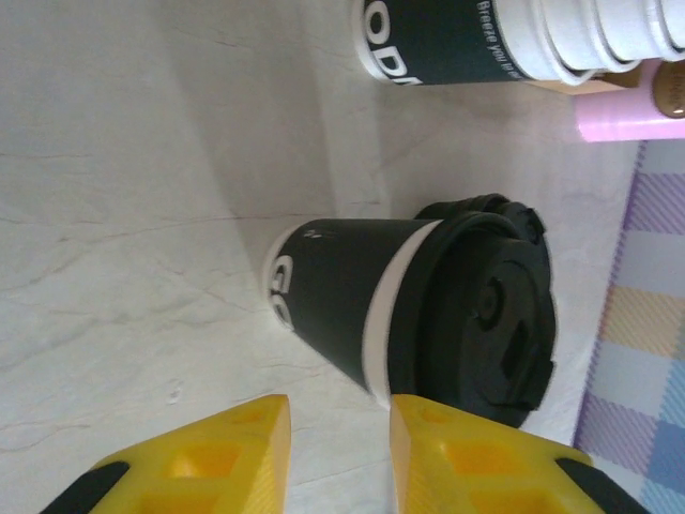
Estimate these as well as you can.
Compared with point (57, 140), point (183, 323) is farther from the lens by 44 mm.
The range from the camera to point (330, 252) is 176 mm.
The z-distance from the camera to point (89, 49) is 159 mm.
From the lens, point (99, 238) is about 172 mm away.
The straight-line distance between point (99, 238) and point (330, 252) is 95 mm.
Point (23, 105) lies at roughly 149 mm from the camera.
